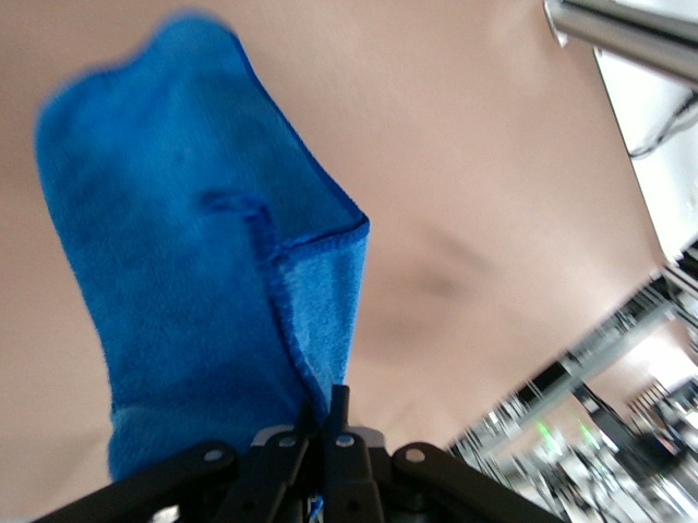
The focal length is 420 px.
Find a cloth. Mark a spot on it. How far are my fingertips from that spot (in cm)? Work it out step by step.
Where the fingertips would meet: at (325, 425), depth ~ 16.4 cm
Cloth: at (214, 245), depth ~ 20.4 cm
Ahead = object depth - fingertip depth = 20.4 - 16.4 = 4.0 cm
Right of the fingertips ~ -5.7 cm
Down from the fingertips ~ -7.2 cm
Straight-line distance = sqrt(ahead**2 + right**2 + down**2) = sqrt(4.0**2 + (-5.7)**2 + (-7.2)**2) = 10.0 cm
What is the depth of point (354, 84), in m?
0.48
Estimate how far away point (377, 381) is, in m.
1.01
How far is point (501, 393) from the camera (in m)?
1.55
